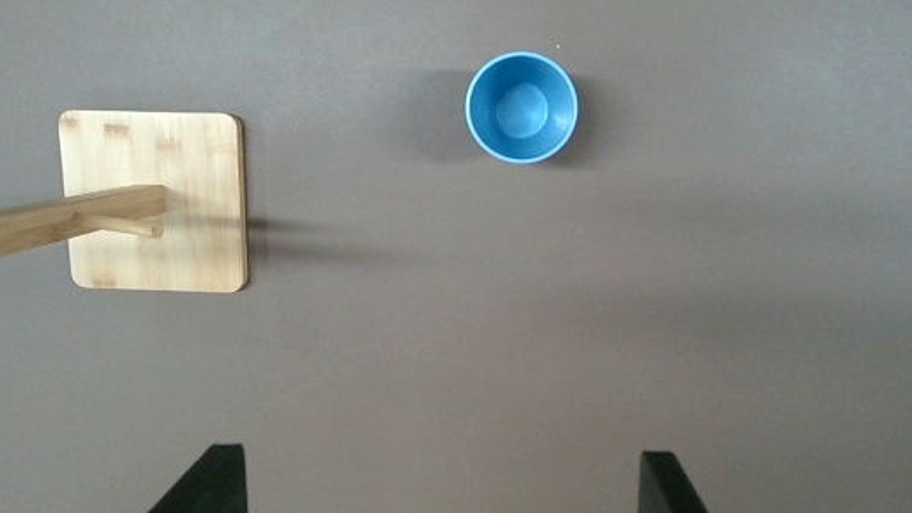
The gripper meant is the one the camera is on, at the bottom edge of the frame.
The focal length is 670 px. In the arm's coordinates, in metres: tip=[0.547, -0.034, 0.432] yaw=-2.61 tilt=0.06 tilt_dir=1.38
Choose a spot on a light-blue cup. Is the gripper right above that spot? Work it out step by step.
Light-blue cup: at (520, 102)
Spot straight below the gripper: (493, 241)
Error right in the picture ≈ 0.026 m
Error up in the picture ≈ 0.121 m
Picture right, in the arm's axes = (cos(yaw), sin(yaw)) = (cos(-2.61), sin(-2.61)) = (-0.862, -0.507)
Picture up, in the arm's axes = (-sin(yaw), cos(yaw)) = (0.507, -0.862)
Move = error right * picture right + error up * picture up = 0.026 * (-0.862, -0.507) + 0.121 * (0.507, -0.862) = (0.039, -0.117) m
New position = tip + move = (0.547, -0.034) + (0.039, -0.117) = (0.586, -0.151) m
Length of the move = sqrt(0.039^2 + (-0.117)^2) = 0.123 m
Lined up (within 0.02 m)? 0.123 >= 0.02, so no
